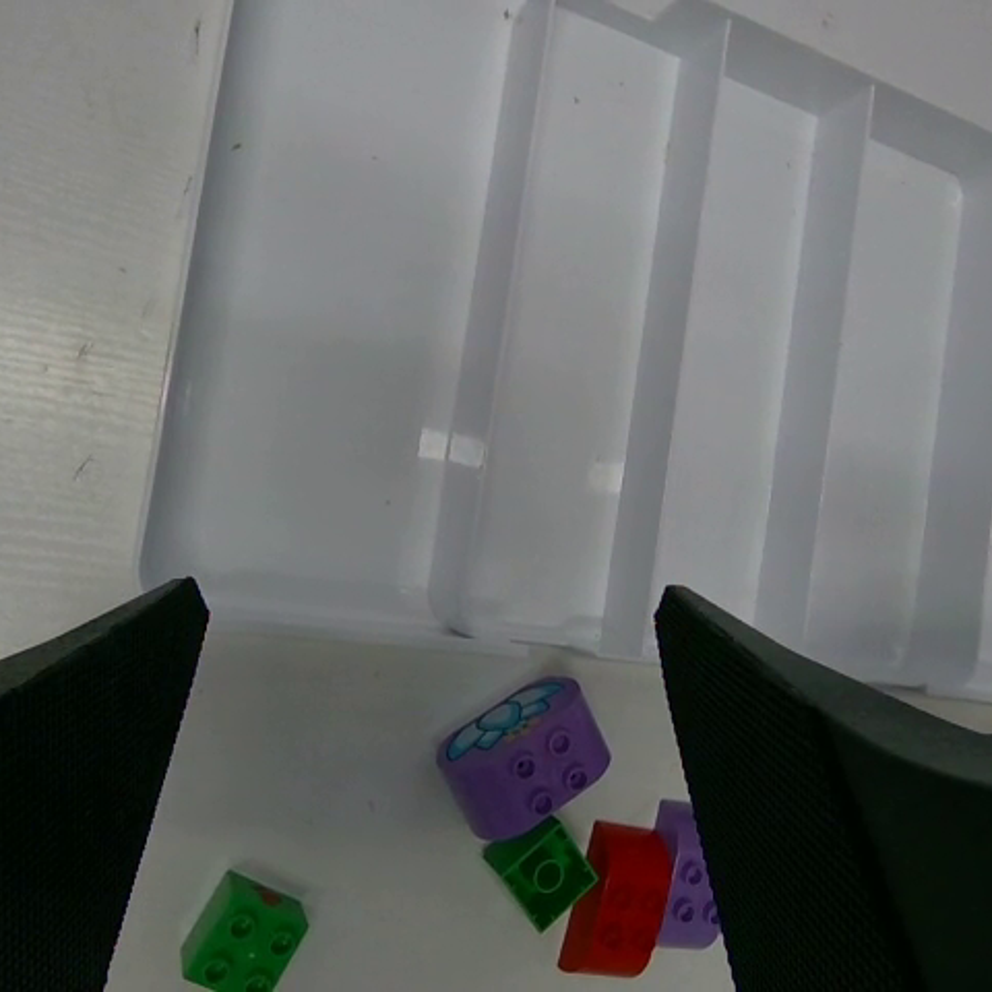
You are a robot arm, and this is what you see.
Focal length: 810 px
the purple brick at (523, 759) width (inches):
2.4
the purple brick at (523, 759) depth (from camera) (inches):
11.3
the small green block at (540, 862) z distance from camera (inches):
12.4
